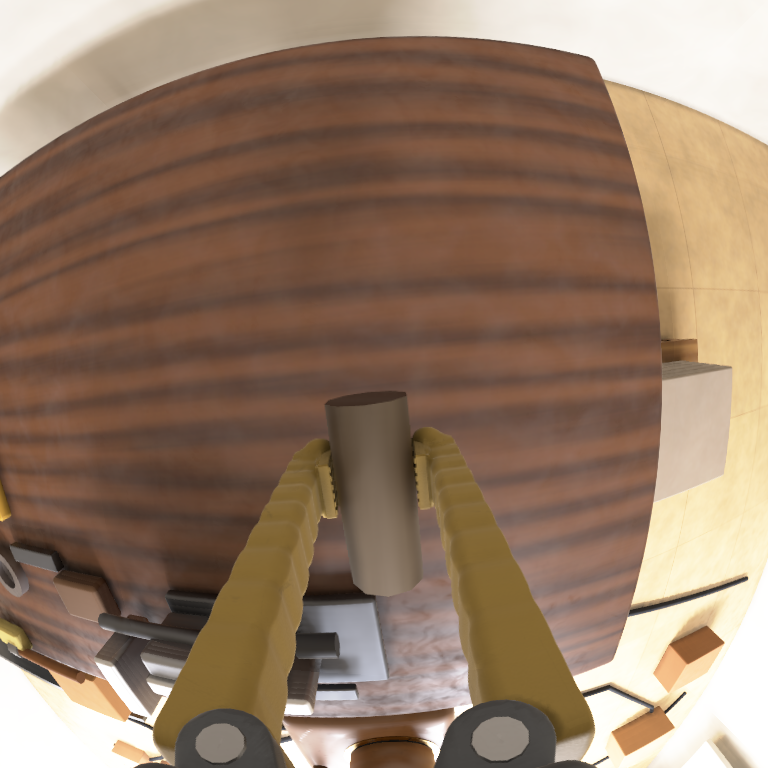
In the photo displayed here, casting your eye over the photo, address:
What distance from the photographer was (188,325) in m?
0.32

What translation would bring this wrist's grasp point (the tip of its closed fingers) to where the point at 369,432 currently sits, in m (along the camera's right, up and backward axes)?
(-0.002, 0.027, 0.040)

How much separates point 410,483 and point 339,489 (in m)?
0.04

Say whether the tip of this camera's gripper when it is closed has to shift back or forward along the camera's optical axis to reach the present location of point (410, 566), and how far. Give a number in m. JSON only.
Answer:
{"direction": "back", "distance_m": 0.025}

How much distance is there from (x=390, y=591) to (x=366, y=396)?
0.12m

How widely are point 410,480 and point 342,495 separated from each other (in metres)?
0.04

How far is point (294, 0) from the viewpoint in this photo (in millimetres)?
641

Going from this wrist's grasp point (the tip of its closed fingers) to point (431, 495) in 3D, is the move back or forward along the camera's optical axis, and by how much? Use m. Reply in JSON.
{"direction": "back", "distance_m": 0.035}

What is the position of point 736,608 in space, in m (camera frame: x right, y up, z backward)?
(2.484, -1.582, -1.394)

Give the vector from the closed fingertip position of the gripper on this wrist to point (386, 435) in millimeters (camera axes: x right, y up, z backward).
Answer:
(7, 25, 37)

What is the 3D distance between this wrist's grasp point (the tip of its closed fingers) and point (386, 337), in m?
0.14

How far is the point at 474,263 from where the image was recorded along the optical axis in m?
0.32

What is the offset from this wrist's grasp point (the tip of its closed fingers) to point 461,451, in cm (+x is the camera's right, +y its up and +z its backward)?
(7.9, -1.2, -11.4)

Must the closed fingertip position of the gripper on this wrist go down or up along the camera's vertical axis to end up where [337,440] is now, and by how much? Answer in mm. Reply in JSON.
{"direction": "up", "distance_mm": 22}

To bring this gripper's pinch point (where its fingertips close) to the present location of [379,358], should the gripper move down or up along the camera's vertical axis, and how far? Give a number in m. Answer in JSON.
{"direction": "up", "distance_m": 0.075}

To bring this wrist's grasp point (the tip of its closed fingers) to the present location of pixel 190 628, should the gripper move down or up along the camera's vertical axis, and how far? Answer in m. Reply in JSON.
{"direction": "down", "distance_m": 0.214}

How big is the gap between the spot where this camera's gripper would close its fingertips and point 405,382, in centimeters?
12.0

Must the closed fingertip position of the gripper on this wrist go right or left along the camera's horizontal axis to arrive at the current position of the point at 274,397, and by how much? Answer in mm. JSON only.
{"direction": "left", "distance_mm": 96}

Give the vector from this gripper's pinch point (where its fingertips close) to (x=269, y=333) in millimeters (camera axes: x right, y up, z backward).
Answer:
(-99, 98, -97)

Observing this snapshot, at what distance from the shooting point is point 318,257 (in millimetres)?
317
